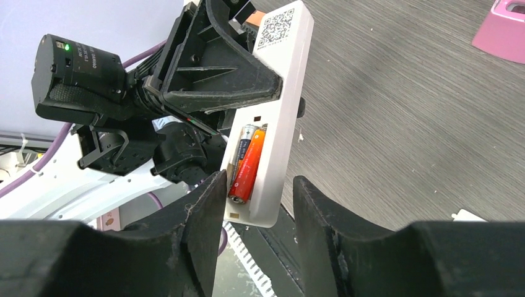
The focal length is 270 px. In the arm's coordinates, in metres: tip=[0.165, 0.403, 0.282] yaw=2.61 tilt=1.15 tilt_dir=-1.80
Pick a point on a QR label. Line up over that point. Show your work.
QR label: at (274, 33)
Where the gripper would land: (258, 179)
Error right in the picture ≈ 0.001 m
Error up in the picture ≈ 0.099 m
Picture right, in the arm's axes = (cos(yaw), sin(yaw)) = (cos(2.61), sin(2.61)) = (-0.862, 0.507)
Picture up, in the arm's axes = (-sin(yaw), cos(yaw)) = (-0.507, -0.862)
Move = error right × picture right + error up × picture up = 0.001 × (-0.862, 0.507) + 0.099 × (-0.507, -0.862) = (-0.051, -0.085) m
Target = tip + move = (0.165, 0.403) + (-0.051, -0.085) = (0.114, 0.318) m
Length of the move = √((-0.051)² + (-0.085)²) = 0.099 m
Lined up already (within 0.02 m)? 0.099 ≥ 0.02, so no
